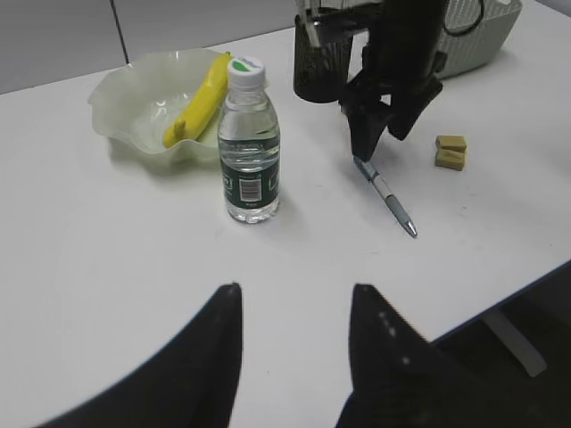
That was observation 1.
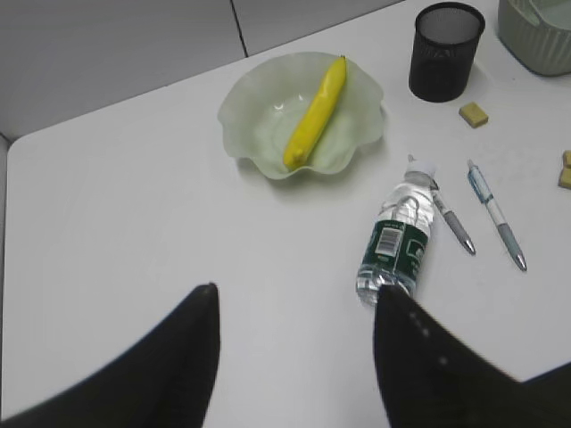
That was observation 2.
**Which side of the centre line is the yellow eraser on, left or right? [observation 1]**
right

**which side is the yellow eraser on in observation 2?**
right

